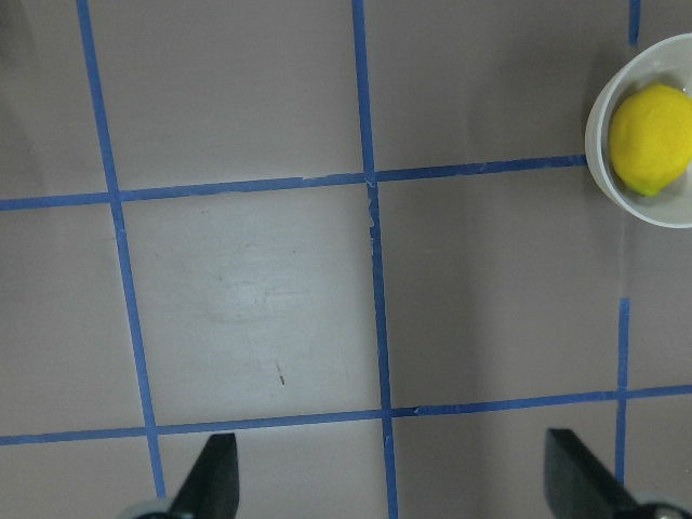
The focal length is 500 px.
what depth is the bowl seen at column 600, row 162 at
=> About 15.6 in.
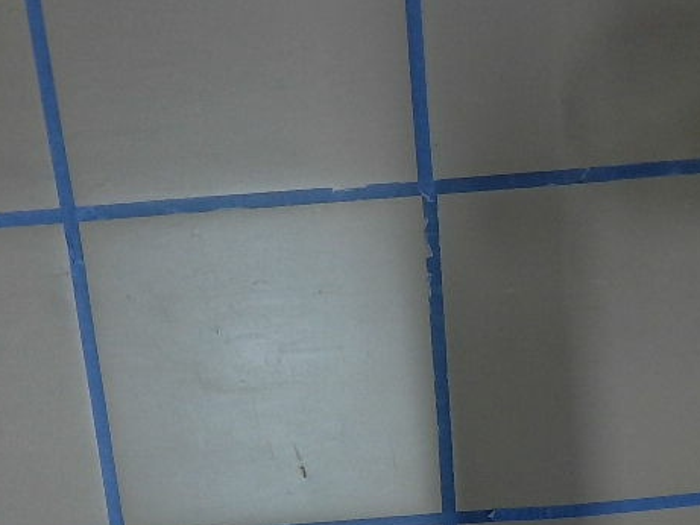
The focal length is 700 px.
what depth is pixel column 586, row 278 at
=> About 18.4 in.
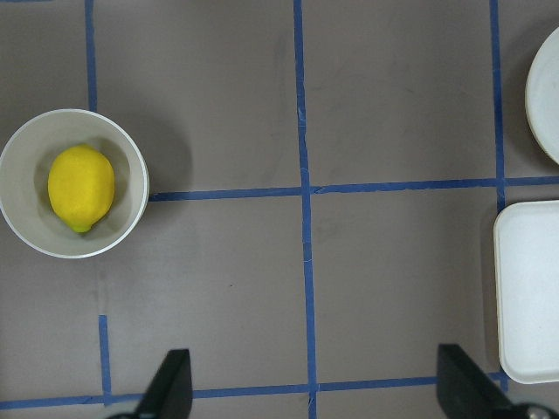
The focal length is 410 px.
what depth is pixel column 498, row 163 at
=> About 19.4 in.
